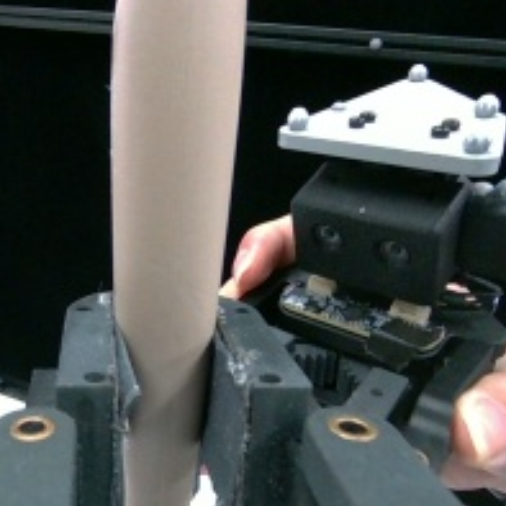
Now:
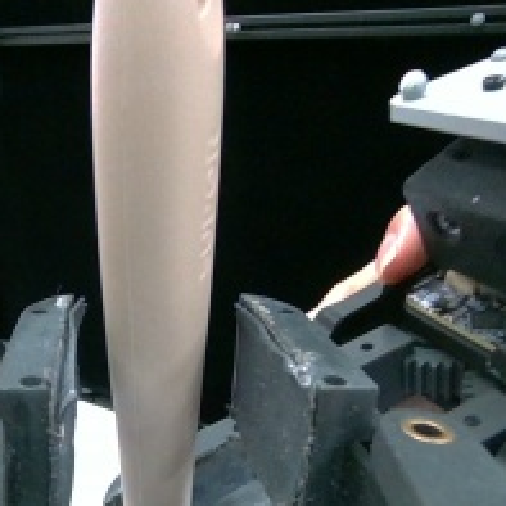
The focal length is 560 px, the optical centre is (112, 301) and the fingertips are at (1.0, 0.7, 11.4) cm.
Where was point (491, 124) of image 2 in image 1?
[376, 149]
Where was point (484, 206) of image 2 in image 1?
[370, 216]
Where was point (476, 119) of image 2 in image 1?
[362, 145]
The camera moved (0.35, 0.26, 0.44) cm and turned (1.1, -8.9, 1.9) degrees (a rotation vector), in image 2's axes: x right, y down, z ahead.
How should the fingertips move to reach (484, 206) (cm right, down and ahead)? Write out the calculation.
In image 1: (370, 216)
Lens distortion: small
Without the rotation = (370, 216) rotated by (-1.1, 8.9, -1.9) degrees = (480, 209)
Disparity in x = 480 - 484 = -4 px, too small to triangulate
Estimated depth ≈ 13.1 cm
Right of the camera = (x - centre x) * depth / focal length = (484 - 112) * 13.1 / 560 = 8.7 cm
Down from the camera = (y - centre y) * depth / focal length = (206 - 301) * 13.1 / 560 = -2.2 cm
Offset = (right, down, depth) - fingertips = (8.7, -2.2, 13.1) - (1.0, 0.7, 11.4) = (7.7, -2.9, 1.7) cm
Would closing now pinch that exact spot? no
